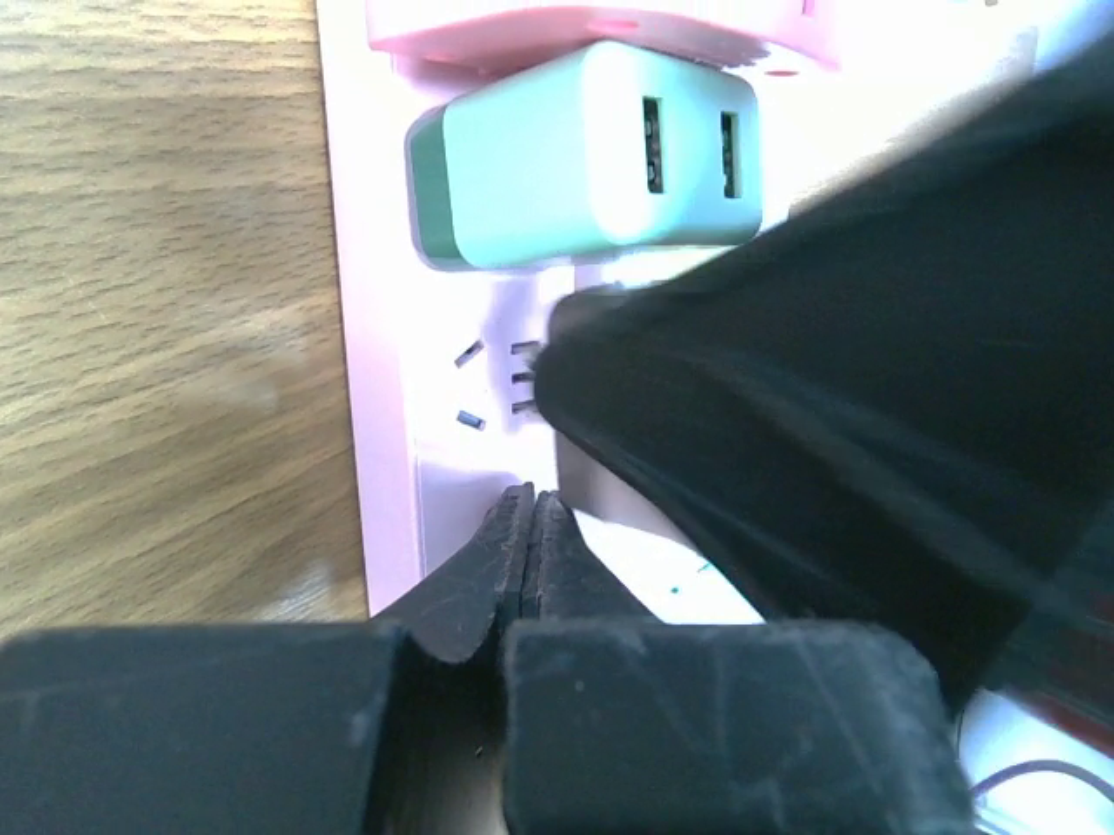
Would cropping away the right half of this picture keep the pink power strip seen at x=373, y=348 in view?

Yes.

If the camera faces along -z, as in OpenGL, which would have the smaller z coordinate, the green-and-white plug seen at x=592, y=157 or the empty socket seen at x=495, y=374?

The empty socket.

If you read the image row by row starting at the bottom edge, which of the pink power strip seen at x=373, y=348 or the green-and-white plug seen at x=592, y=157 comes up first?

The pink power strip.

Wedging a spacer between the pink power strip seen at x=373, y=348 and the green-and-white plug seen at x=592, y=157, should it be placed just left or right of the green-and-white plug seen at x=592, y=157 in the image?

Left.

